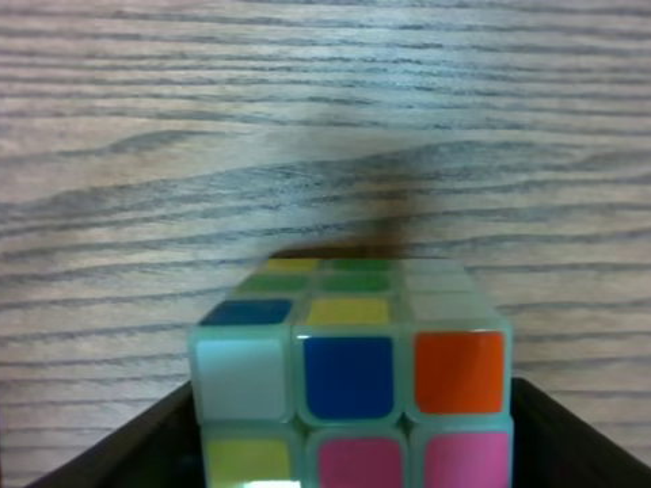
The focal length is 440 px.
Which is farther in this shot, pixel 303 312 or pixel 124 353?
pixel 124 353

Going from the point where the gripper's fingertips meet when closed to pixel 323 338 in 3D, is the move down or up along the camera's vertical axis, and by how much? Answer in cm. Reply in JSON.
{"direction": "up", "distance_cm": 1.9}

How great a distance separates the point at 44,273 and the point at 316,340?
10.7cm

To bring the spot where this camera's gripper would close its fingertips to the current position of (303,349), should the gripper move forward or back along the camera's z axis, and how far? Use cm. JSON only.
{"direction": "back", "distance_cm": 2.1}

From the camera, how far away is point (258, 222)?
131 millimetres

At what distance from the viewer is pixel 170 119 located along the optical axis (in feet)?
0.419

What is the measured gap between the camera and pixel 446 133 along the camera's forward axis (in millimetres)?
122

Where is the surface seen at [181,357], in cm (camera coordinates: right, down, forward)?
(-4.5, 3.5, 14.0)

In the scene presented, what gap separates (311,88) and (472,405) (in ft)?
0.300

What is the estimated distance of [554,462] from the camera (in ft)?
0.220

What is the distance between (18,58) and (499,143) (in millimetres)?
138

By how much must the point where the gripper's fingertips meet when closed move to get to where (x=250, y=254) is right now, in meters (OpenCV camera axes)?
(-0.028, -0.031, 0.038)

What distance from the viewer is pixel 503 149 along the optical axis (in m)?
0.121

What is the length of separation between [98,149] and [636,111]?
153 mm

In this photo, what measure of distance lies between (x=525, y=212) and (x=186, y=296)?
4.08 inches

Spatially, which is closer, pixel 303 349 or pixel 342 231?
pixel 303 349

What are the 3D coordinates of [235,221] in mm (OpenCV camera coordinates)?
(-26, -7, 131)

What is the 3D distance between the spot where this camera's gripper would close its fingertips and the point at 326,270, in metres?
0.035

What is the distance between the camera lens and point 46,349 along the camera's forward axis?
14.3 cm

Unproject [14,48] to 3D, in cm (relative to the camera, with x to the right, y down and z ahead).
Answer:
(-8.8, -5.5, 12.8)

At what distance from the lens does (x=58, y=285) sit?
139 mm

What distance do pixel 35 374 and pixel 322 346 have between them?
0.390 ft

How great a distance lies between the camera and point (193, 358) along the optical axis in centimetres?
7.6

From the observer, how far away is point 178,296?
136 millimetres

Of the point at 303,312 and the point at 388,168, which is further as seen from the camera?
the point at 388,168
